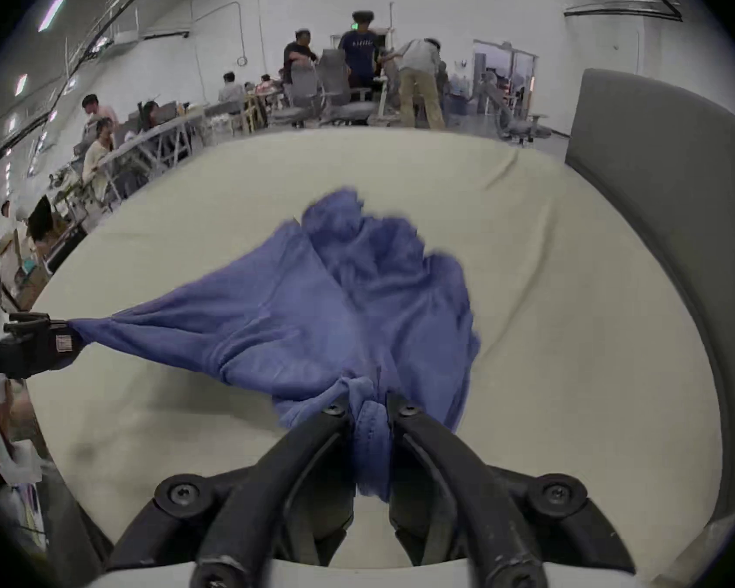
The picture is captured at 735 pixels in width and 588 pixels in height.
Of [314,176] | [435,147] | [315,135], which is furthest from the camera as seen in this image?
[315,135]

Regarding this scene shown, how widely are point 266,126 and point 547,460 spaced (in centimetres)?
552.2

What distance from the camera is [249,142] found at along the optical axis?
0.974 m

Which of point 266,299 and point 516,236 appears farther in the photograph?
point 516,236

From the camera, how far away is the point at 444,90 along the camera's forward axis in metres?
2.811

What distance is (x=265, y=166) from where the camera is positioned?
2.163ft

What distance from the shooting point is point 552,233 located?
384mm

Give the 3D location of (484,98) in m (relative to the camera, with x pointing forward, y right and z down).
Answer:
(4.433, 2.918, -4.867)

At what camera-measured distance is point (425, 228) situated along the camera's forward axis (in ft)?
1.283

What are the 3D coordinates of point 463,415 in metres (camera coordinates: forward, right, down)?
(0.197, 0.087, 0.111)

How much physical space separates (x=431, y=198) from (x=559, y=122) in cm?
768.4

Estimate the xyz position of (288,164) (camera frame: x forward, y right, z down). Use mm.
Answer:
(648, -236, -384)

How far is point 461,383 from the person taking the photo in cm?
21.0

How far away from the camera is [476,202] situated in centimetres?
45.4

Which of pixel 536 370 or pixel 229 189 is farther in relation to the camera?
pixel 229 189

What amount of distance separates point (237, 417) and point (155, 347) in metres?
0.115

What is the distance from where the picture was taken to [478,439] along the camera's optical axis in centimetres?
18.1

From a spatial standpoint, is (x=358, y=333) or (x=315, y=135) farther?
(x=315, y=135)

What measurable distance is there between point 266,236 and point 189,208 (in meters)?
0.343

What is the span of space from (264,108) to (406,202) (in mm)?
5139

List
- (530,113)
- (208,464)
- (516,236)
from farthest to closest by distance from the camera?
(530,113), (516,236), (208,464)

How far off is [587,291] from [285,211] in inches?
21.79

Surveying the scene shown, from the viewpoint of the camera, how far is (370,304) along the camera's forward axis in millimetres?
226
